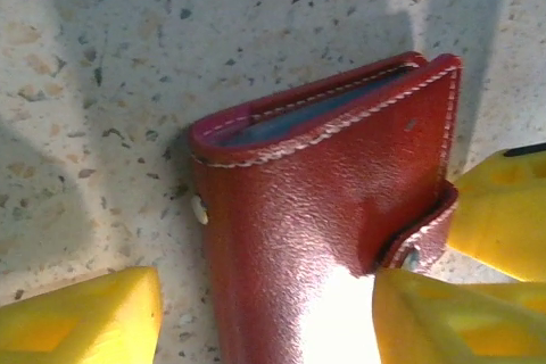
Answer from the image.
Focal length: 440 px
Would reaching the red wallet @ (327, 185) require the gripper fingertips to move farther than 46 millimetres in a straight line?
No.
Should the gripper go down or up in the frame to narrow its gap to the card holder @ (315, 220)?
Up.
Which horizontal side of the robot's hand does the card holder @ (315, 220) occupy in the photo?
Right.
